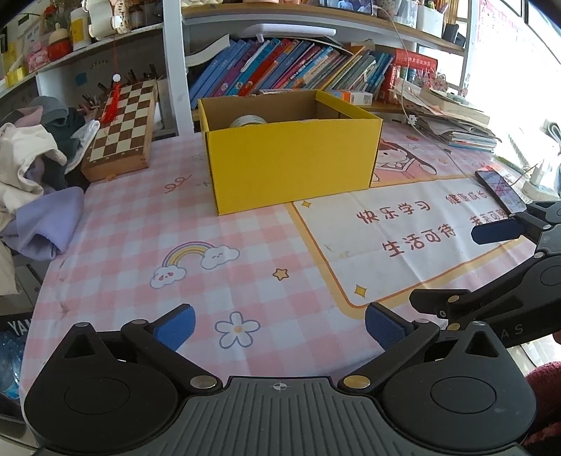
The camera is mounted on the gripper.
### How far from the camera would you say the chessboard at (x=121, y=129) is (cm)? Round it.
around 43 cm

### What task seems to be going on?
Possibly packing or unpacking a box

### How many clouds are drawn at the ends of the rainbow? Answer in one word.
Two

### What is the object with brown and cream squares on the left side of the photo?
It is a wooden chessboard.

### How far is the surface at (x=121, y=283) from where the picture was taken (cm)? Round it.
around 25 cm

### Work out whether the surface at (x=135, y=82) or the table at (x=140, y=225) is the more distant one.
the surface at (x=135, y=82)

